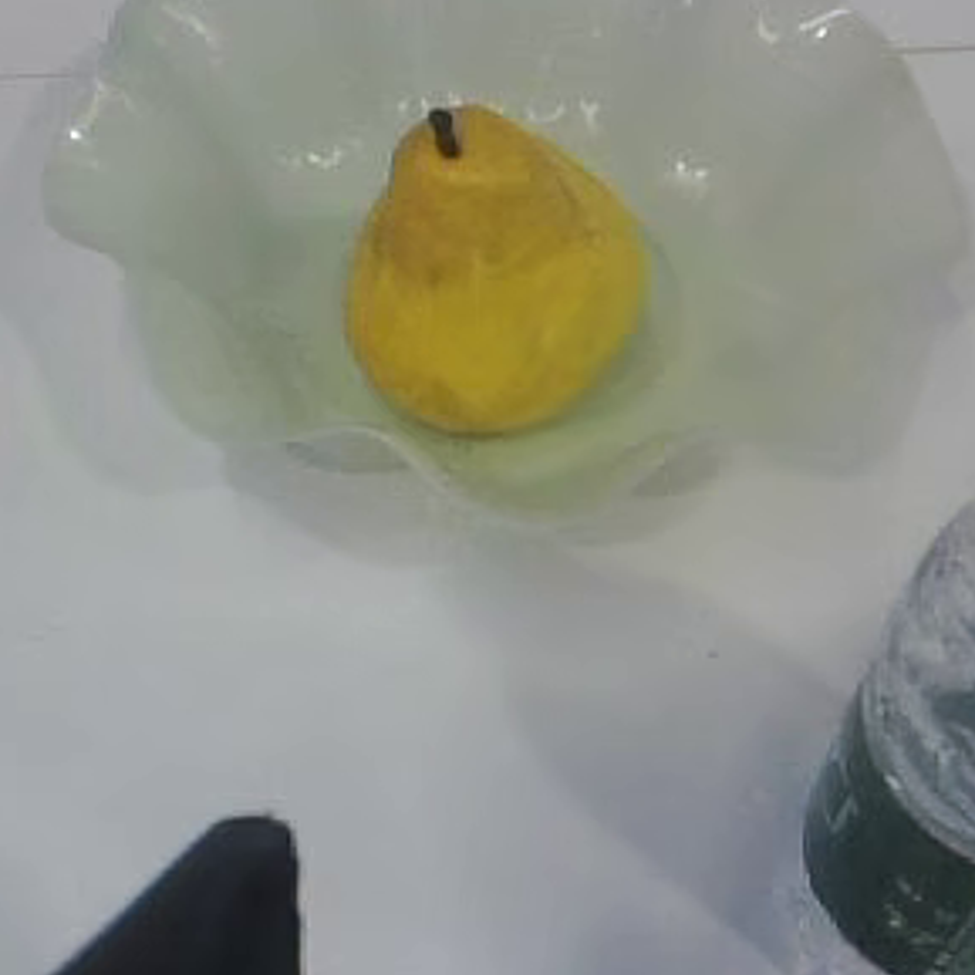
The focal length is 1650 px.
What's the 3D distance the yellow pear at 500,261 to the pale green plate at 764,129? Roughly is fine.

approximately 12 cm

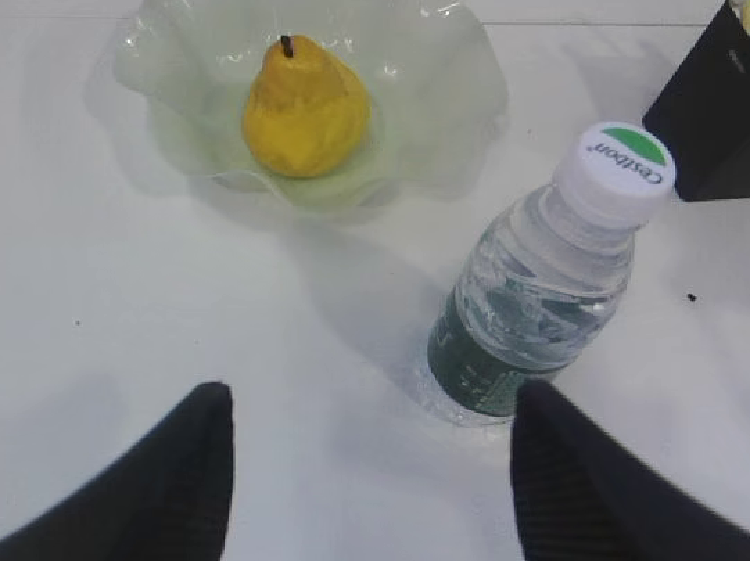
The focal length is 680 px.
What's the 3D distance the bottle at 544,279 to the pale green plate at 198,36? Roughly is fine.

approximately 28 cm

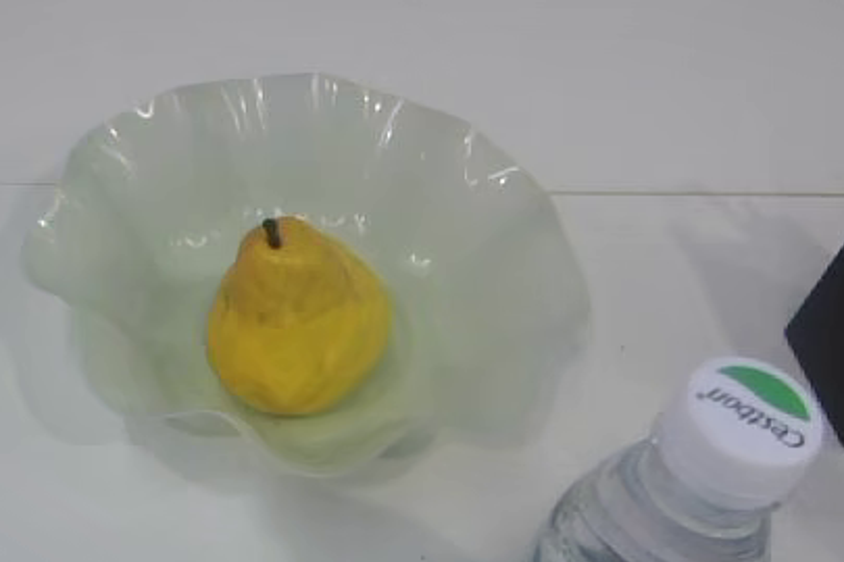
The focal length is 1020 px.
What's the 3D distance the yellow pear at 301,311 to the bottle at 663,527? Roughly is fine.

approximately 17 cm

